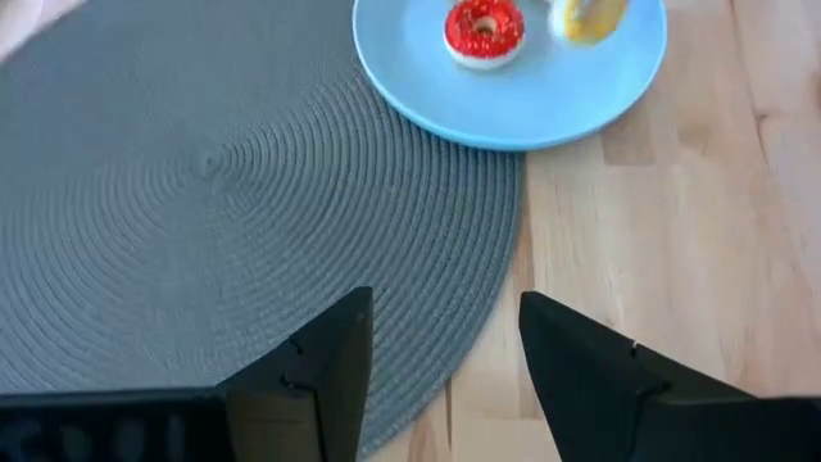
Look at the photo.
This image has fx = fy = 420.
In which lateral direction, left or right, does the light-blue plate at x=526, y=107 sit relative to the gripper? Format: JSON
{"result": "right"}
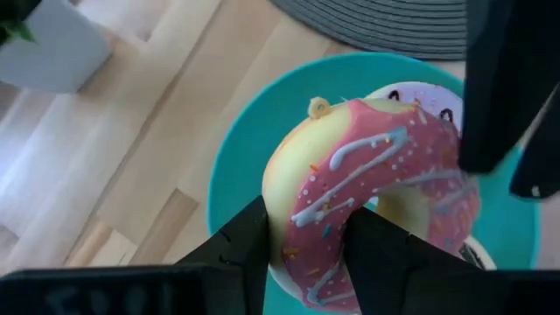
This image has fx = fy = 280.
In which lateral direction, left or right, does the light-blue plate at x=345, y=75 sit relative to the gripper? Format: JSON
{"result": "right"}
